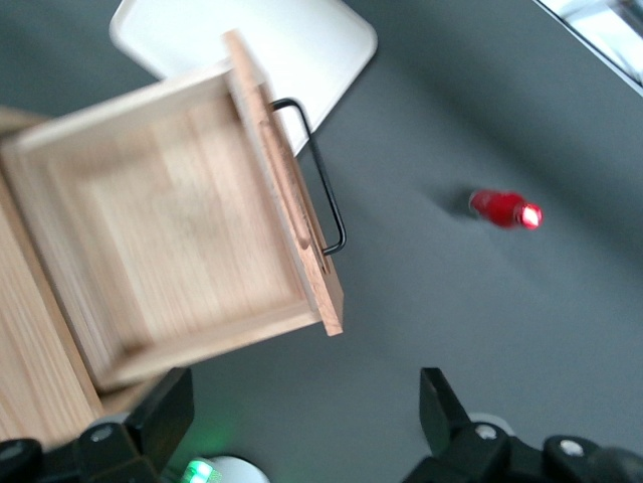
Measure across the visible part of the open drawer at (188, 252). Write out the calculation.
True size ≈ 29.6 cm
Opposite edges: (122, 95), (229, 350)
Size in pixels = √((229 − 122)² + (350 − 95)²) = 277 px
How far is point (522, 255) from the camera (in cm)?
65.6
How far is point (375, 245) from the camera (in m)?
0.673
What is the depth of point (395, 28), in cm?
61.4
